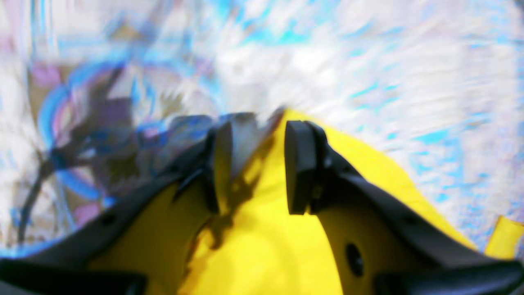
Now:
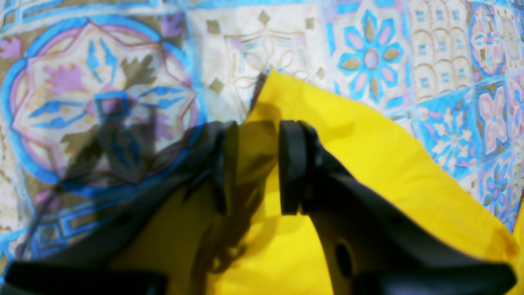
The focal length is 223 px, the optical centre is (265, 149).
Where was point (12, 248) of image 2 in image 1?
hidden
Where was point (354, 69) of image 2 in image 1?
[357, 108]
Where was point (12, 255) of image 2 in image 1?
hidden
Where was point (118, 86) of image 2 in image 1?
[155, 121]
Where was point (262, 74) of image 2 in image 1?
[277, 112]
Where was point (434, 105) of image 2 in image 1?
[423, 140]
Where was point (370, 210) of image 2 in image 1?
on the gripper
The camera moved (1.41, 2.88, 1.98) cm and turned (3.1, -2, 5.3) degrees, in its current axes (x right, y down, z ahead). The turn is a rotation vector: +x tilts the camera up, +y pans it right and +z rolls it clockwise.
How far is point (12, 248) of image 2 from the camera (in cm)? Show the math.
In image 1: hidden, so can't triangulate
Depth by eye ≈ 10.0 cm
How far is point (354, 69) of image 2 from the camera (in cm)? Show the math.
In image 1: (357, 108)
Lens distortion: small
With the camera's turn undone = (357, 108) rotated by (-3.1, 2, -5.3) degrees = (362, 111)
Parallax in y = 111 − 69 = 42 px
Pixels from centre = 111 − 149 = -38 px
Depth = (focal length × move down − pixels from centre × move ahead) / parallax = (223 × 2.88 − (-38) × 1.98) / 42 = (642.24 − (-75.24)) / 42 = 717.48 / 42 = 17.1 cm
